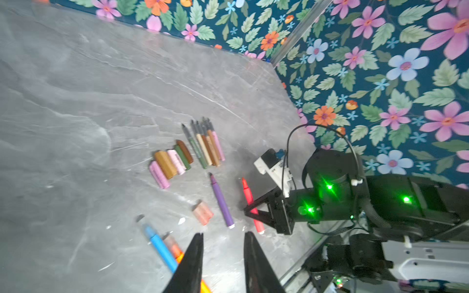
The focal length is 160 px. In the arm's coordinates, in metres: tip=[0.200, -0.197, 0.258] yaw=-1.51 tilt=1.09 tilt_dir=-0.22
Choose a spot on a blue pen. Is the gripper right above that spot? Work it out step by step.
Blue pen: at (150, 232)
Going straight down, the gripper lands at: (153, 253)
Error right in the image ~ -0.012 m
Error up in the image ~ 0.029 m
Image right, in the arm's axes = (cos(yaw), sin(yaw)) = (cos(-1.51), sin(-1.51)) = (0.061, -0.998)
Image up, in the arm's axes = (-sin(yaw), cos(yaw)) = (0.998, 0.061)
Move = error right * image right + error up * image up = -0.012 * (0.061, -0.998) + 0.029 * (0.998, 0.061) = (0.028, 0.014) m
Goal = tip + move = (0.200, -0.197) + (0.028, 0.014) = (0.228, -0.183) m
Length of the move = sqrt(0.028**2 + 0.014**2) = 0.031 m
Lined up (within 0.02 m)? 0.031 >= 0.02, so no
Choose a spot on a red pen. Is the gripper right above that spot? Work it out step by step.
Red pen: at (250, 193)
Going straight down, the gripper lands at: (153, 253)
Error right in the image ~ 0.189 m
Error up in the image ~ 0.115 m
Image right, in the arm's axes = (cos(yaw), sin(yaw)) = (cos(-1.51), sin(-1.51)) = (0.061, -0.998)
Image up, in the arm's axes = (-sin(yaw), cos(yaw)) = (0.998, 0.061)
Move = error right * image right + error up * image up = 0.189 * (0.061, -0.998) + 0.115 * (0.998, 0.061) = (0.126, -0.182) m
Goal = tip + move = (0.200, -0.197) + (0.126, -0.182) = (0.326, -0.379) m
Length of the move = sqrt(0.126**2 + (-0.182)**2) = 0.221 m
Lined up (within 0.02 m)? 0.221 >= 0.02, so no
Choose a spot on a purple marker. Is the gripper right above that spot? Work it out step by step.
Purple marker: at (230, 223)
Going straight down, the gripper lands at: (153, 253)
Error right in the image ~ 0.147 m
Error up in the image ~ 0.053 m
Image right, in the arm's axes = (cos(yaw), sin(yaw)) = (cos(-1.51), sin(-1.51)) = (0.061, -0.998)
Image up, in the arm's axes = (-sin(yaw), cos(yaw)) = (0.998, 0.061)
Move = error right * image right + error up * image up = 0.147 * (0.061, -0.998) + 0.053 * (0.998, 0.061) = (0.062, -0.143) m
Goal = tip + move = (0.200, -0.197) + (0.062, -0.143) = (0.262, -0.340) m
Length of the move = sqrt(0.062**2 + (-0.143)**2) = 0.156 m
Lined up (within 0.02 m)? 0.156 >= 0.02, so no
